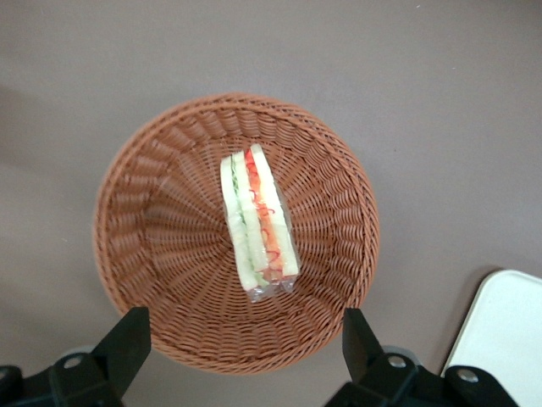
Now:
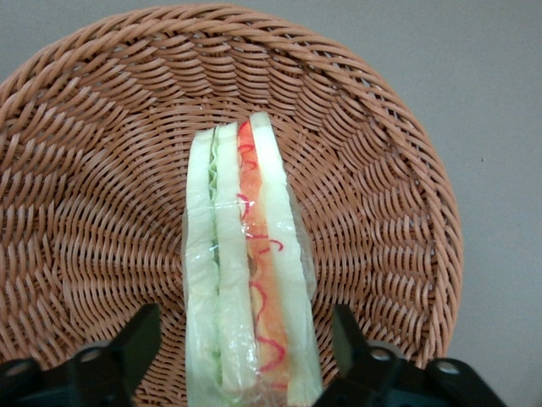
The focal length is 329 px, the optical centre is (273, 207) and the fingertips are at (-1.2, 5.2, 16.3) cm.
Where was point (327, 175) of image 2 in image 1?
[299, 173]
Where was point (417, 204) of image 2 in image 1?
[348, 183]
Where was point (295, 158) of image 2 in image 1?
[279, 166]
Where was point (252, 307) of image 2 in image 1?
[263, 239]
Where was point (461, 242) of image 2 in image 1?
[375, 201]
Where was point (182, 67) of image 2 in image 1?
[210, 125]
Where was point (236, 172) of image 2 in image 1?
[247, 178]
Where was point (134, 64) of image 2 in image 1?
[184, 128]
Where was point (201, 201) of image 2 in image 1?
[231, 196]
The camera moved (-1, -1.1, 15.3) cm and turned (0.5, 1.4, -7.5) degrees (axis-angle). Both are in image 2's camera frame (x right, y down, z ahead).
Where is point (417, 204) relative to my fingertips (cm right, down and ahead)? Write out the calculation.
Same point in image 1: (348, 183)
Lens distortion: small
Without the rotation = (348, 183) rotated by (-0.5, -1.4, 7.5) degrees = (342, 195)
Disparity in x = 342 - 417 = -75 px
Pixels from centre = 342 - 273 = 69 px
Depth = (focal length · move right - pixels from centre · move ahead) / disparity = (329 · (-1) - 69 · 15.3) / (-75) = (-329 - 1055.7) / (-75) = -1384.7 / (-75) = 18.5 cm
Right of the camera = (x - centre x) · depth / focal length = (417 - 273) · 18.5 / 329 = 8.1 cm
Down from the camera = (y - centre y) · depth / focal length = (204 - 207) · 18.5 / 329 = -0.2 cm
From the fingertips = (right, down, depth) - fingertips = (8.1, -0.2, 18.5) - (-1.2, 5.2, 16.3) = (9.3, -5.4, 2.2) cm
Would closing now pinch that exact spot? no
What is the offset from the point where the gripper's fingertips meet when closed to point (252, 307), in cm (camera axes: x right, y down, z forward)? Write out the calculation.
Same point in image 1: (263, 239)
Lens distortion: small
Without the rotation = (263, 239) rotated by (-0.5, -1.4, 7.5) degrees = (251, 240)
Disparity in y = 240 - 307 = -67 px
Pixels from centre = 240 - 207 = 33 px
Depth = (focal length · move down - pixels from centre · move ahead) / disparity = (329 · (-1.1) - 33 · 15.3) / (-67) = (-361.9 - 504.9) / (-67) = -866.8 / (-67) = 12.9 cm
Right of the camera = (x - centre x) · depth / focal length = (252 - 273) · 12.9 / 329 = -0.8 cm
Down from the camera = (y - centre y) · depth / focal length = (307 - 207) · 12.9 / 329 = 3.9 cm
From the fingertips = (right, down, depth) - fingertips = (-0.8, 3.9, 12.9) - (-1.2, 5.2, 16.3) = (0.4, -1.3, -3.4) cm
Would closing now pinch that exact spot? no
